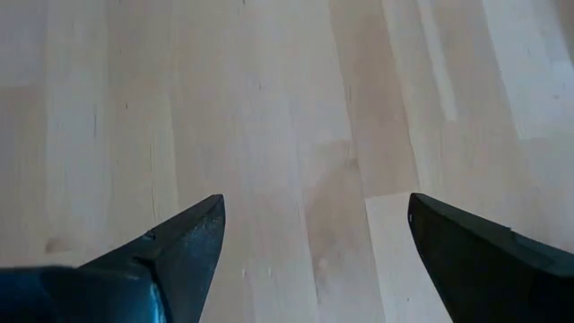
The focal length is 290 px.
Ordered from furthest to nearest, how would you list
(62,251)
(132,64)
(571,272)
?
(132,64) → (62,251) → (571,272)

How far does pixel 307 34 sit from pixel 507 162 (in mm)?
197

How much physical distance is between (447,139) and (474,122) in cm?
2.9

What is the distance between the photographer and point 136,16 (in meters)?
0.241

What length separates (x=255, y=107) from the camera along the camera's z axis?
0.232 metres

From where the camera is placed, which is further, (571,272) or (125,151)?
(125,151)

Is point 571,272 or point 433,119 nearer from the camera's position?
point 571,272

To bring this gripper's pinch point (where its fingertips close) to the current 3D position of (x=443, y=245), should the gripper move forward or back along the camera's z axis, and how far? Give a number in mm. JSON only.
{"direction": "back", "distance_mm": 24}

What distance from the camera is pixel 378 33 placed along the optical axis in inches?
9.88

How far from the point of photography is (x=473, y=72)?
0.817 ft

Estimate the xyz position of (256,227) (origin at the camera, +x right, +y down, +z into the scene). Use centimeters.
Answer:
(-2.2, 4.8, 21.4)

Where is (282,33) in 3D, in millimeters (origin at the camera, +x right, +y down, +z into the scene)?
(-4, -109, 246)

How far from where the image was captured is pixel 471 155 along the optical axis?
23.4 centimetres

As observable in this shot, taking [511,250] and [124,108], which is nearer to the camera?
[511,250]

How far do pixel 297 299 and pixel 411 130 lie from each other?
0.158m

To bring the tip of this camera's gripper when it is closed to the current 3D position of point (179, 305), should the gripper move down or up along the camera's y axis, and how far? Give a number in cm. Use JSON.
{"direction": "down", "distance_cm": 1.8}

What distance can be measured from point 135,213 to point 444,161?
0.241m

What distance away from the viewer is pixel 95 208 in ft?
0.688

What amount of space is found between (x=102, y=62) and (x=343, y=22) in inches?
8.00

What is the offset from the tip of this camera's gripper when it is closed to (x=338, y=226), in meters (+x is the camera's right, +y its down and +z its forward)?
(0.029, 0.030, 0.109)

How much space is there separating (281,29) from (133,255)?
22.9 cm

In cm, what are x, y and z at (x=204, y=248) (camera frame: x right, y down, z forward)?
(-2.5, 2.6, 8.6)

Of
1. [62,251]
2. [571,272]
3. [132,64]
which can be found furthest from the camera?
[132,64]

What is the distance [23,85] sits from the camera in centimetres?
22.4

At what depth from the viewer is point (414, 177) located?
0.228 meters

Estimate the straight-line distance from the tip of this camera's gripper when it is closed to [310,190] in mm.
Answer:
113

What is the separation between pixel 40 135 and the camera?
217 mm
